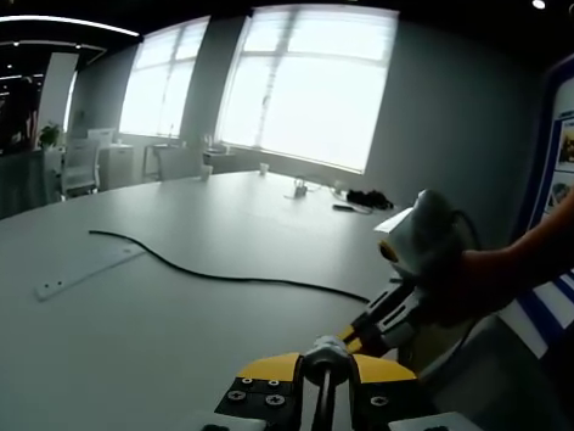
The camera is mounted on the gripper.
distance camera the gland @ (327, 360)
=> 0.101 meters
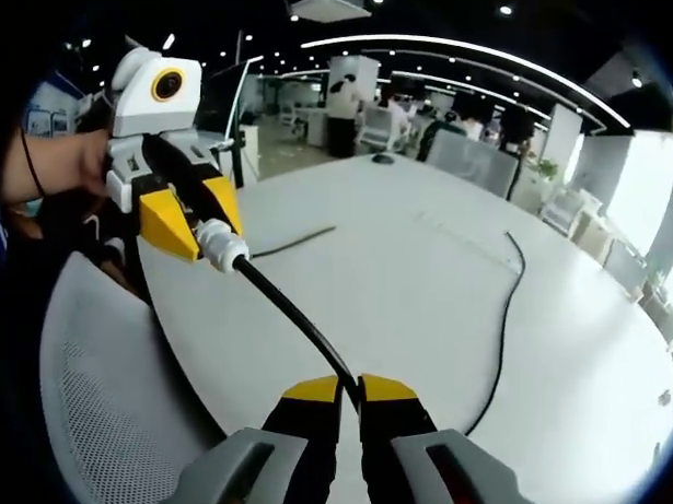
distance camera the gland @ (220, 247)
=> 0.105 meters
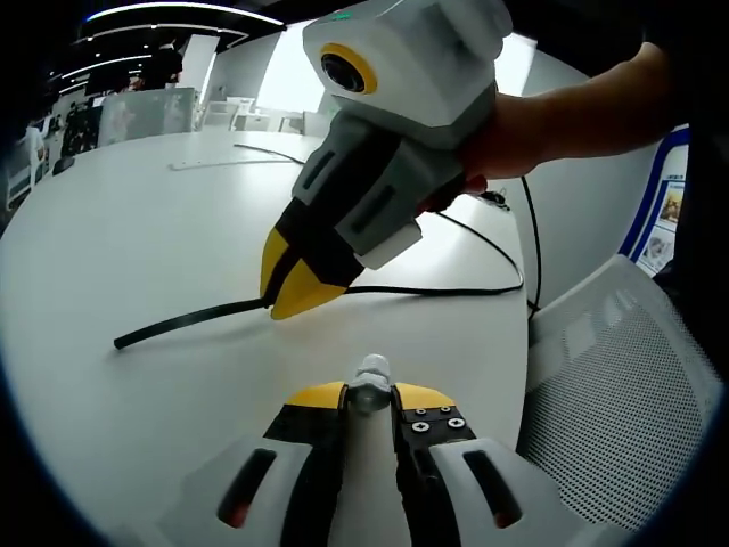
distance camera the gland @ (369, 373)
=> 0.124 meters
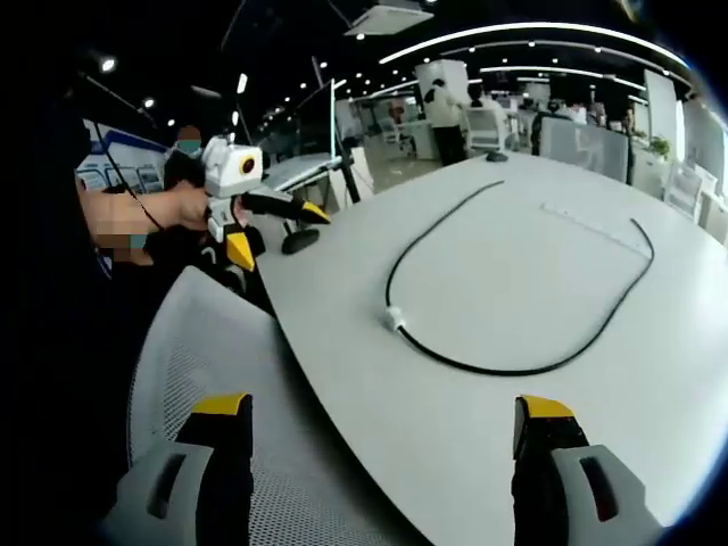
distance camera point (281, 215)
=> 0.332 meters
